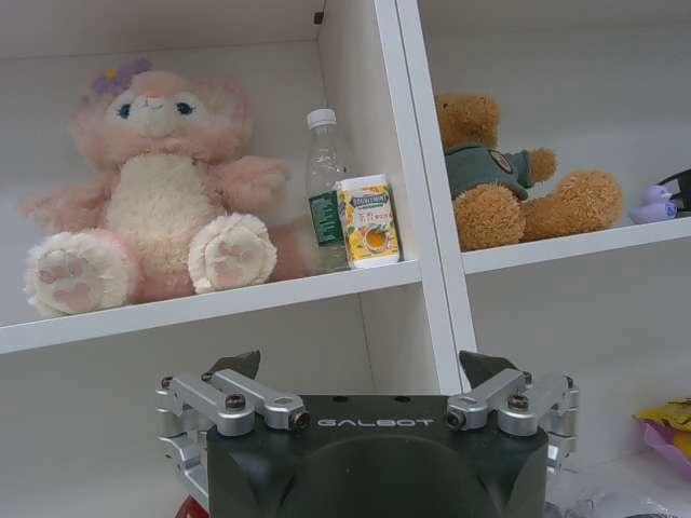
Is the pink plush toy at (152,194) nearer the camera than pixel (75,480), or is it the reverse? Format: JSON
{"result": "pink plush toy at (152,194)"}

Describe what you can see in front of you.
White shelves hold a pink and cream plush animal, a clear plastic bottle, a small yellow and white container, a brown teddy bear and a small purple duck. My dark gripper with silver finger linkages is at the bottom of the view, and some colourful packaging is partly visible at the lower right.

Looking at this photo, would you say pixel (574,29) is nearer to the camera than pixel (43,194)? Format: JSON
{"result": false}

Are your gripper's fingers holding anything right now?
No, they're empty.

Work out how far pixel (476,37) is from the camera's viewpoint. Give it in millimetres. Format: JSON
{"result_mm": 628}

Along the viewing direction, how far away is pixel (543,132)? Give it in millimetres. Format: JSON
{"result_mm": 639}

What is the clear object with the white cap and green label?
It is a plastic bottle.

